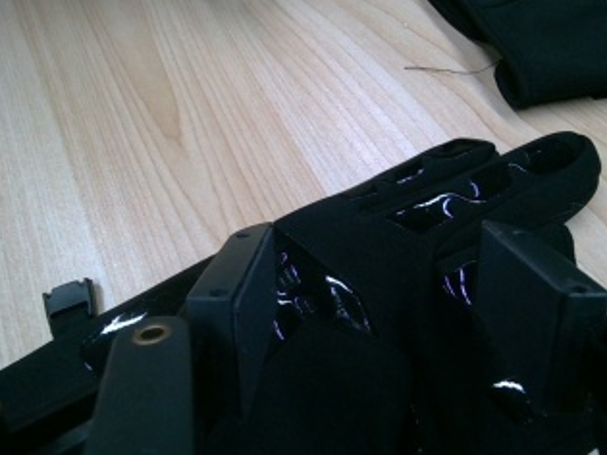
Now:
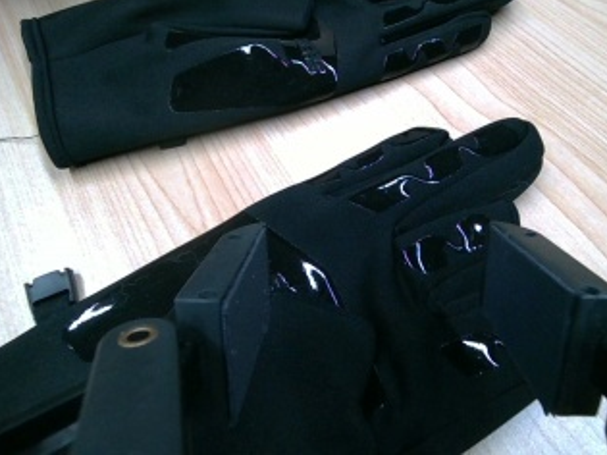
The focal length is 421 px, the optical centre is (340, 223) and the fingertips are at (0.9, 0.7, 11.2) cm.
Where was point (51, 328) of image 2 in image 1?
[68, 343]
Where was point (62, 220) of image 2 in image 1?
[83, 226]
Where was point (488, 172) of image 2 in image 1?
[540, 191]
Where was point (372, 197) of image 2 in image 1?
[412, 216]
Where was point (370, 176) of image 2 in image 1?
[410, 191]
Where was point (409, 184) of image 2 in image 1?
[452, 202]
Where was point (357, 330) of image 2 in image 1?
[392, 362]
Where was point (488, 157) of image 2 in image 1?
[540, 174]
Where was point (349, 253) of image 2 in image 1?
[386, 277]
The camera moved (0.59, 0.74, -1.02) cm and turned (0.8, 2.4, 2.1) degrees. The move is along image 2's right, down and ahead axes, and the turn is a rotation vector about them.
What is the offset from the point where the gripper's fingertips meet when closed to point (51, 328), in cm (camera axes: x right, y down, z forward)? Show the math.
Match in image 1: (68, 343)
Lens distortion: small
Without the rotation = (68, 343) rotated by (-0.8, -2.4, -2.1) degrees = (46, 363)
Shift in y = 363 − 328 = 35 px
Pixels from centre = 363 − 223 = 140 px
Depth = (focal length × move down − pixels from centre × move ahead) / shift = (421 × 0.74 − 140 × (-1.02)) / 35 = (311.54 − (-142.8)) / 35 = 454.34 / 35 = 13.0 cm
Right of the camera = (x − centre x) × depth / focal length = (51 − 340) × 13.0 / 421 = -8.9 cm
Down from the camera = (y − centre y) × depth / focal length = (328 − 223) × 13.0 / 421 = 3.2 cm
Offset = (right, down, depth) − fingertips = (-8.9, 3.2, 13.0) − (0.9, 0.7, 11.2) = (-9.8, 2.5, 1.8) cm
Is that point where the fingertips would close? no
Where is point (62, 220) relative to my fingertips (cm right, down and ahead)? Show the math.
Match in image 1: (83, 226)
Lens distortion: small
Without the rotation = (83, 226) rotated by (-0.8, -2.4, -2.1) degrees = (58, 242)
Shift in y = 242 − 220 = 22 px
Pixels from centre = 242 − 223 = 19 px
Depth = (focal length × move down − pixels from centre × move ahead) / shift = (421 × 0.74 − 19 × (-1.02)) / 22 = (311.54 − (-19.38)) / 22 = 330.92 / 22 = 15.0 cm
Right of the camera = (x − centre x) × depth / focal length = (62 − 340) × 15.0 / 421 = -9.9 cm
Down from the camera = (y − centre y) × depth / focal length = (220 − 223) × 15.0 / 421 = -0.1 cm
Offset = (right, down, depth) − fingertips = (-9.9, -0.1, 15.0) − (0.9, 0.7, 11.2) = (-10.8, -0.8, 3.8) cm
Is that point where the fingertips would close? no
